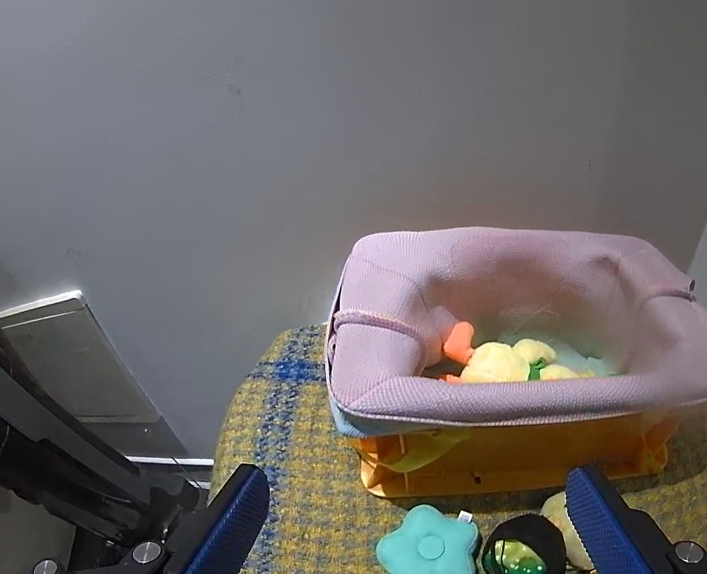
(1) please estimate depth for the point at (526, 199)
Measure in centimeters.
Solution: It's roughly 43.3 cm from the lens.
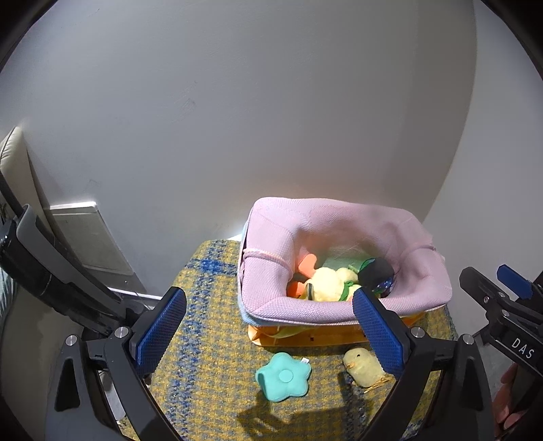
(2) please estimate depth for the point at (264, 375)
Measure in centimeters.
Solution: It's roughly 24.1 cm from the lens.
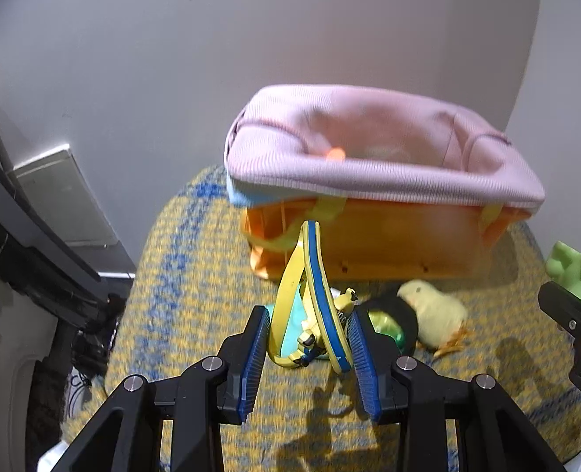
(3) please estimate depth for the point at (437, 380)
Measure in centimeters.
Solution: It's roughly 6.1 cm from the lens.
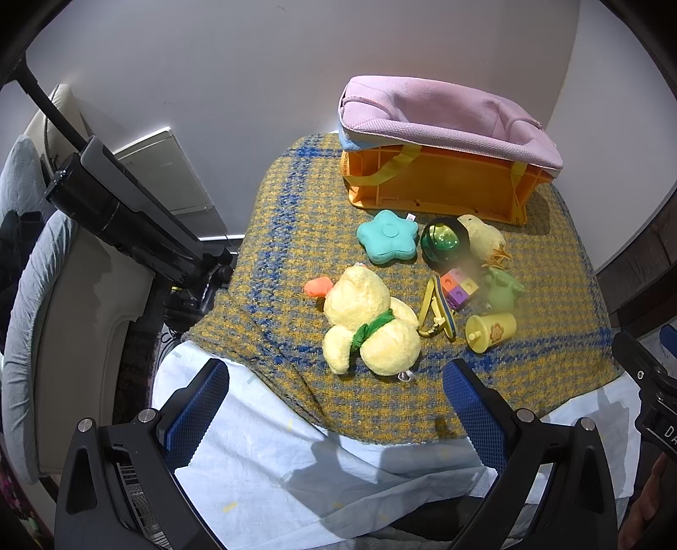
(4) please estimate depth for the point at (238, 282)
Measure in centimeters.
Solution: It's roughly 32.9 cm from the lens.
